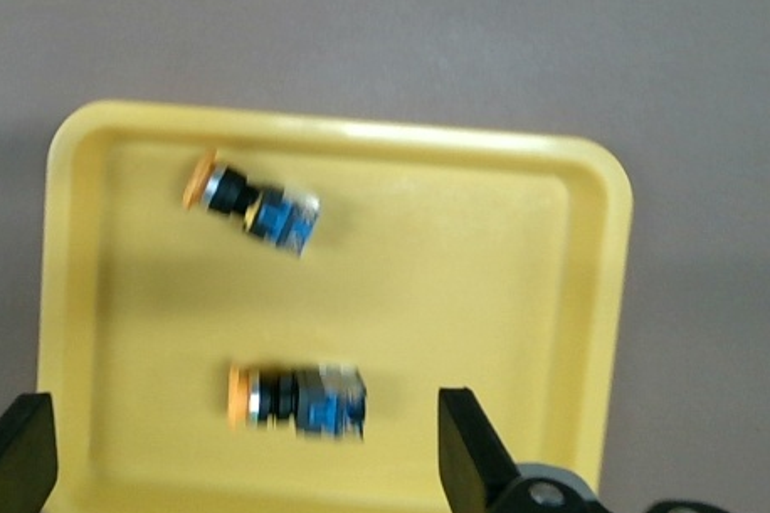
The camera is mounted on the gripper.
[request] Along the gripper's forward direction, how far do the fingertips have left to the yellow tray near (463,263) (cm)?
[reply] 23 cm
[request] Test item: indicate whether the yellow tray is located left or right of the gripper.
[reply] Right
